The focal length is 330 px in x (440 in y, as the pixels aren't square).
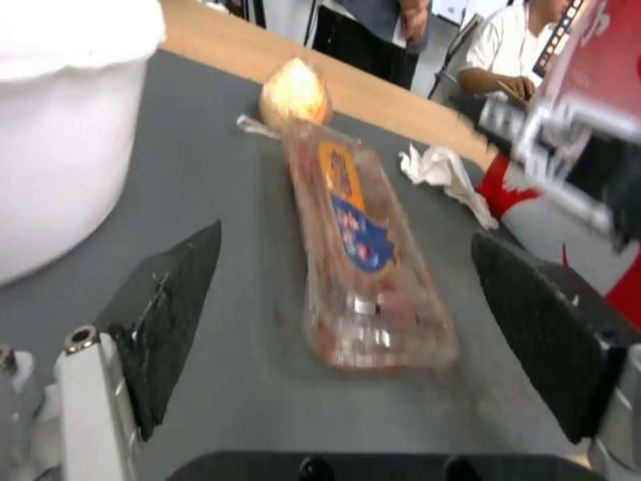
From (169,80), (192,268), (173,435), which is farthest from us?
(169,80)

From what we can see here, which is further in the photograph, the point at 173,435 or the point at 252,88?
the point at 252,88

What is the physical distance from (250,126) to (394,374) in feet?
0.788

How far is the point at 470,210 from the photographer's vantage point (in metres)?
0.436

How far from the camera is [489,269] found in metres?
0.110

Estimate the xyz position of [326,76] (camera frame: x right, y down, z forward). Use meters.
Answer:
(0.012, -0.229, 0.596)

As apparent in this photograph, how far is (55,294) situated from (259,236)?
0.127 m

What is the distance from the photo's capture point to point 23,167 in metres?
0.134

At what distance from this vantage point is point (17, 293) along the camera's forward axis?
16.1 cm

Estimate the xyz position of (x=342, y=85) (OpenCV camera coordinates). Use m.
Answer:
(0.042, -0.216, 0.596)

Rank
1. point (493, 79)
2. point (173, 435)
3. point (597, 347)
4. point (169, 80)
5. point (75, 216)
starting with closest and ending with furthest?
1. point (597, 347)
2. point (173, 435)
3. point (75, 216)
4. point (169, 80)
5. point (493, 79)

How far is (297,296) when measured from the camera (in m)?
0.229

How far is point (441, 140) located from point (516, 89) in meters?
1.218

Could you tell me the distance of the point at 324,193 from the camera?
0.245m

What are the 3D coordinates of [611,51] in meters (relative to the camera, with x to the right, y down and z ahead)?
(0.265, -0.131, 0.294)

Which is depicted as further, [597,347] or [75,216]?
[75,216]

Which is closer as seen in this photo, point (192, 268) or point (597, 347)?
point (597, 347)

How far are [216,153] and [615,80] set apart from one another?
36.0cm

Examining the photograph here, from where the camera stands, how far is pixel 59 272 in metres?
0.176

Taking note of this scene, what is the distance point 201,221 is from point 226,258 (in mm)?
34

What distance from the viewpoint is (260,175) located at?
0.305 meters

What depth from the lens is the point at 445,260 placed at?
332 millimetres

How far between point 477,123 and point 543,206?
166mm
